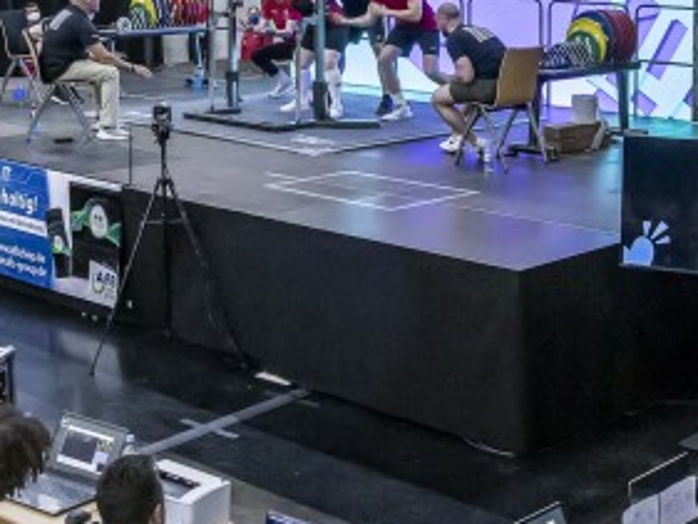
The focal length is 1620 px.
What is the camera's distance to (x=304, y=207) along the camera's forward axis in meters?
9.47

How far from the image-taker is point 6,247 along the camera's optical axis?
37.2 feet

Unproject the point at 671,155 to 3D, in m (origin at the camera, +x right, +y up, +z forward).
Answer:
(1.43, 0.48, 7.13)

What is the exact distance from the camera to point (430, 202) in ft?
32.1

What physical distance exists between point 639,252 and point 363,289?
1.75 metres

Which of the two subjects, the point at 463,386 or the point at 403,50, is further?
the point at 403,50

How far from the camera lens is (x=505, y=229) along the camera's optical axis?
878 cm

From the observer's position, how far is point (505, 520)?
7073 millimetres

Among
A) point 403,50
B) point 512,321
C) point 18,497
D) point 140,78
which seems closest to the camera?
point 18,497

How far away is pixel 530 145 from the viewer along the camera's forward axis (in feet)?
39.6

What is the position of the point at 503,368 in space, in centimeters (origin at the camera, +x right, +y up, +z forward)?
(74, -52, 782)

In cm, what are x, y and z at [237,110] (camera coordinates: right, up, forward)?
(-92, 128, 1396)

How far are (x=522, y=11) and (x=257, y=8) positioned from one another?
3082 mm

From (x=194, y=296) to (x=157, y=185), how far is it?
27.4 inches

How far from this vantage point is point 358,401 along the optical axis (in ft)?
28.4

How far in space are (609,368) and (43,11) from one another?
13766mm

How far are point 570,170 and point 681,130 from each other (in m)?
2.64

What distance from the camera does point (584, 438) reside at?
8.14 metres

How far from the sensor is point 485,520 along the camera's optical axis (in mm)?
7106

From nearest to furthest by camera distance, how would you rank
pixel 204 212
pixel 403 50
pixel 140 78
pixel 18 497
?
1. pixel 18 497
2. pixel 204 212
3. pixel 403 50
4. pixel 140 78

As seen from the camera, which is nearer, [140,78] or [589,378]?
[589,378]

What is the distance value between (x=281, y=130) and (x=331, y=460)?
18.1 ft
